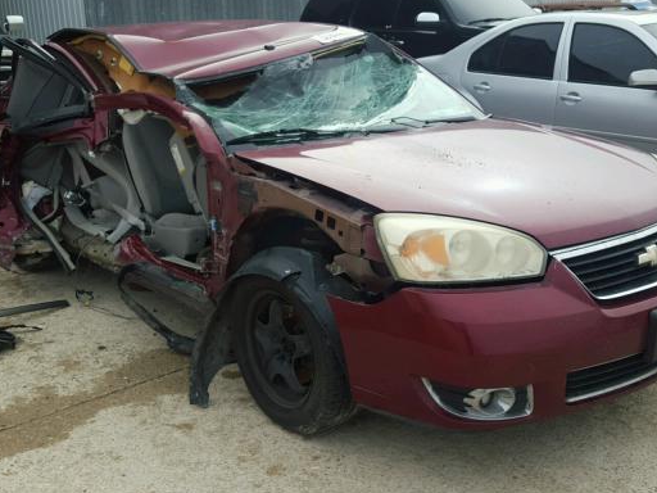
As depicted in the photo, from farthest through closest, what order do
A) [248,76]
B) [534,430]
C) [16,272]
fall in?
[16,272] > [248,76] > [534,430]

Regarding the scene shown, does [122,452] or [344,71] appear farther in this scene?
[344,71]

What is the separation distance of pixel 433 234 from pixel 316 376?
71 cm

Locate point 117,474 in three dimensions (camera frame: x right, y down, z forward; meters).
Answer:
(-0.76, 0.83, 3.03)

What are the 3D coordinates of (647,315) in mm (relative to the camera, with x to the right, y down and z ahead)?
(1068, 230, 2781)

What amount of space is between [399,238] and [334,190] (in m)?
0.33

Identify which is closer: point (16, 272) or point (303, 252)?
point (303, 252)

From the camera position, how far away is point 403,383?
273 cm

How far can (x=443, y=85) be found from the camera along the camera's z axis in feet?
14.4

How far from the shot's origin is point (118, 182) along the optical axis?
15.2 ft

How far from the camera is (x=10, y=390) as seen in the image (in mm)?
3744

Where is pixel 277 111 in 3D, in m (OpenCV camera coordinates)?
(-0.23, -0.61, 3.78)

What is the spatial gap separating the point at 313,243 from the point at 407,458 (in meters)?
0.87

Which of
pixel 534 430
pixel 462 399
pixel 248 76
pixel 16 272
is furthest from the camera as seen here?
pixel 16 272

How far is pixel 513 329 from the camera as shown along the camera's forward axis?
2581 millimetres

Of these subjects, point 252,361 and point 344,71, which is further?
point 344,71

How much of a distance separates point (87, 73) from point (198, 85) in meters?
0.89

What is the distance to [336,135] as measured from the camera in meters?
3.59

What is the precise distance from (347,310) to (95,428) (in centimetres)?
127

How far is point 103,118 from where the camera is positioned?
13.9 feet

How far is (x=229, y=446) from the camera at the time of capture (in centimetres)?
321

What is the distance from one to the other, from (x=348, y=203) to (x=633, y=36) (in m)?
4.60

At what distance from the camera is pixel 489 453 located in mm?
3123
